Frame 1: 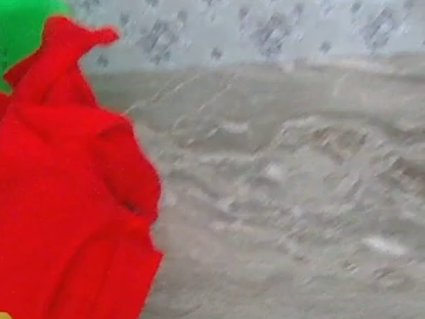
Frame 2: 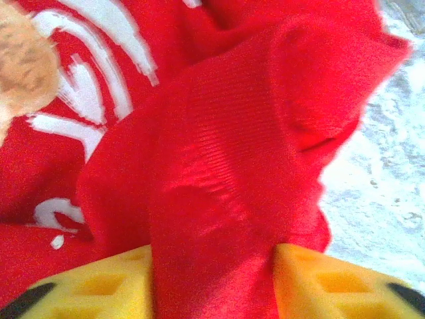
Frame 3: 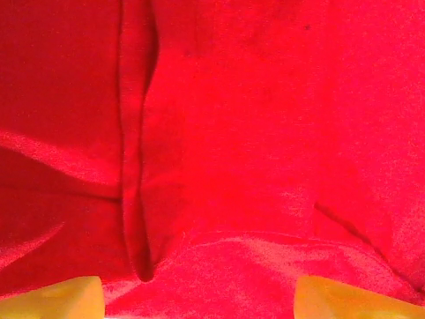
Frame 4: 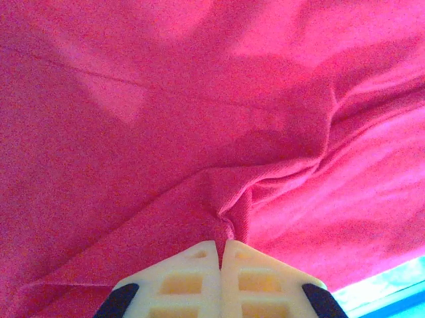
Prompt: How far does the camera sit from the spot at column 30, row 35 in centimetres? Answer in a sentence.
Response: I'd say 8.3 centimeters.

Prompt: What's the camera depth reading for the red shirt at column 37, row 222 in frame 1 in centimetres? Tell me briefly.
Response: Maybe 27.1 centimeters.

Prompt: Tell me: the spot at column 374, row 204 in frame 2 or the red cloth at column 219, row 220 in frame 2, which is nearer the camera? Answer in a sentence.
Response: The red cloth at column 219, row 220 in frame 2 is the nearer one.

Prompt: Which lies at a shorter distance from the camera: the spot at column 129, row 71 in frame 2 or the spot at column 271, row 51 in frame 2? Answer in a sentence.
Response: The spot at column 271, row 51 in frame 2 is closest.

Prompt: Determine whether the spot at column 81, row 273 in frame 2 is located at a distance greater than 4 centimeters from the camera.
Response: Yes.

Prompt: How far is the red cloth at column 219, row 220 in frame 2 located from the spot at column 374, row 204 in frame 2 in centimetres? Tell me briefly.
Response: 20.2 centimeters

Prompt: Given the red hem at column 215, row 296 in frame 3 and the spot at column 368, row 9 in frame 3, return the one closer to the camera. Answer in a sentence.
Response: The spot at column 368, row 9 in frame 3 is nearer the lens.

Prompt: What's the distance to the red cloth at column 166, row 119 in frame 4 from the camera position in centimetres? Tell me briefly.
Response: 10.3 centimeters or so.

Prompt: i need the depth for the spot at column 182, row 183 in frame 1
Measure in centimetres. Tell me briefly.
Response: 45.0 centimeters.

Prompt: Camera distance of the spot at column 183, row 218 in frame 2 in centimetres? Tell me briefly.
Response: 7.6 centimeters from the camera.

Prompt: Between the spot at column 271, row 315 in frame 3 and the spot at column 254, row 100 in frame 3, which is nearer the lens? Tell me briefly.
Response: The spot at column 254, row 100 in frame 3, I think.

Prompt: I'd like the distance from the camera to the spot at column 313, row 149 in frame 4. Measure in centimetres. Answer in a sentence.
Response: I'd say 11.5 centimeters.

